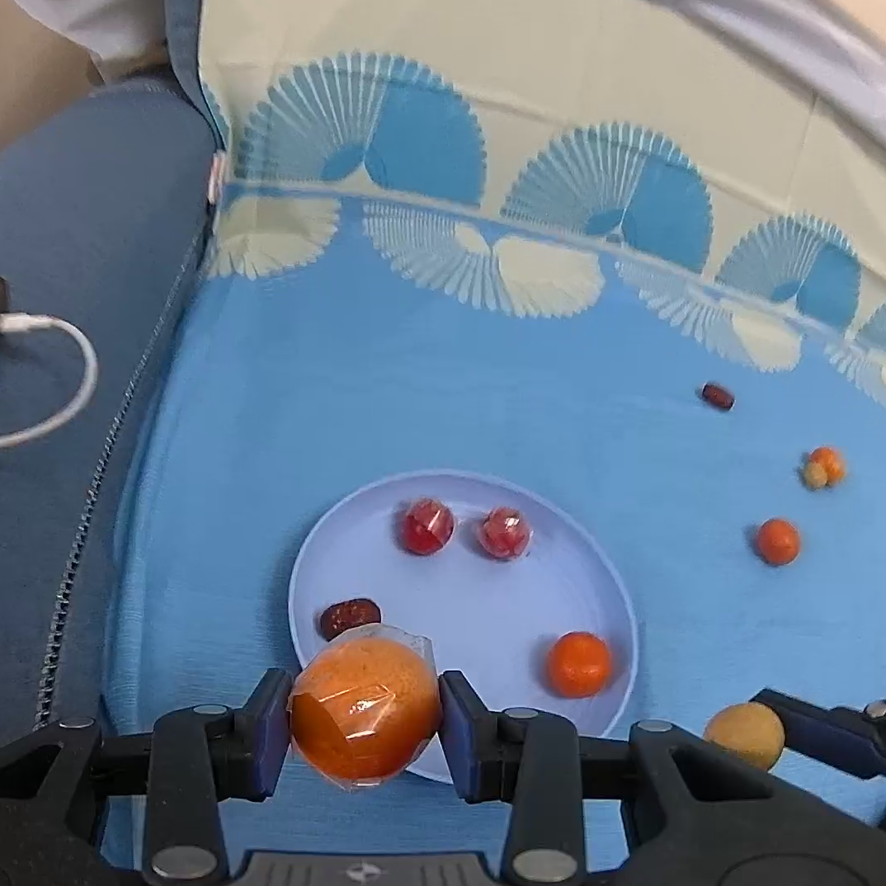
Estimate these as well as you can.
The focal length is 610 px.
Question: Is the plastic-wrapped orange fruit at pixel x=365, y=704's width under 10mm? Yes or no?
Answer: no

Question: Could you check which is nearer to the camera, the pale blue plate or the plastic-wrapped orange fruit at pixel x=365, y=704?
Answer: plastic-wrapped orange fruit

